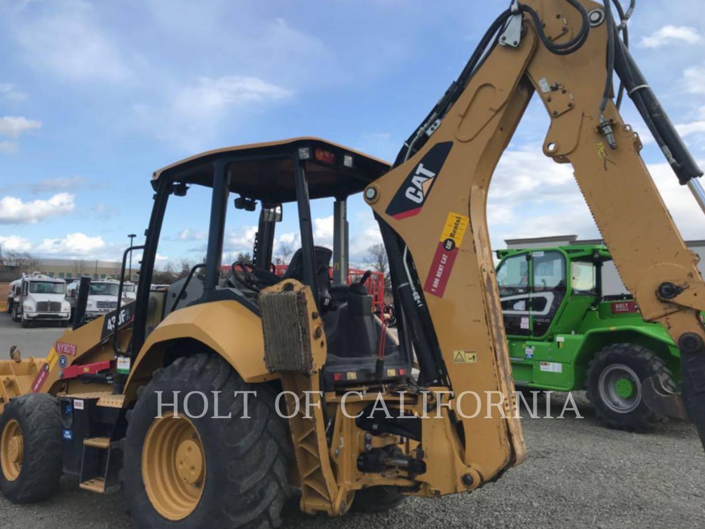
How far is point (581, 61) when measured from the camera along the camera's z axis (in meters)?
3.21

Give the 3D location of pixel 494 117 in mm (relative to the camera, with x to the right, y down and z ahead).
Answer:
(796, -824, 3442)

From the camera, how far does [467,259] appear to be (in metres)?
3.48

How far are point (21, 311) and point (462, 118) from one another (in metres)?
27.2

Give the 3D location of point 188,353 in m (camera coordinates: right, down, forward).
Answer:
(-1.11, 0.60, 4.19)

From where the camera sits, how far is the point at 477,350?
3443 millimetres

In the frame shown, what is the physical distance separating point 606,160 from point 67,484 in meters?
4.96

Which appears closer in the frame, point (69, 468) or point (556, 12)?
point (556, 12)

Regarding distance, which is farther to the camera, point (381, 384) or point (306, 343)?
point (381, 384)

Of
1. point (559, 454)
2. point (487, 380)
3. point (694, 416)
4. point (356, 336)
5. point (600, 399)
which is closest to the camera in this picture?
point (694, 416)

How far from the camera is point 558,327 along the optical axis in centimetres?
890

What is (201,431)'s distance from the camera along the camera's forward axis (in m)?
3.54

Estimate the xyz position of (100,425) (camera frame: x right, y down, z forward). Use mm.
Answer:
(-1882, 1195, 4634)

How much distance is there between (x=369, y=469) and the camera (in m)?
3.64

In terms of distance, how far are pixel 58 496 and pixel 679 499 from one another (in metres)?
5.02

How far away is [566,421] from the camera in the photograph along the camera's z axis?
838cm

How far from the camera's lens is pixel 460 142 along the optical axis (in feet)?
11.6

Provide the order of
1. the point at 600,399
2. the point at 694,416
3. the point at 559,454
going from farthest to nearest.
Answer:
1. the point at 600,399
2. the point at 559,454
3. the point at 694,416

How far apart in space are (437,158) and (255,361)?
1580 mm

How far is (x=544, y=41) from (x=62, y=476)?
4.95m

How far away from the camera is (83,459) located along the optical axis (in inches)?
175

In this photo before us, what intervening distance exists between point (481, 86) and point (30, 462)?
4.22m

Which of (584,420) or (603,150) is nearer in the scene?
(603,150)
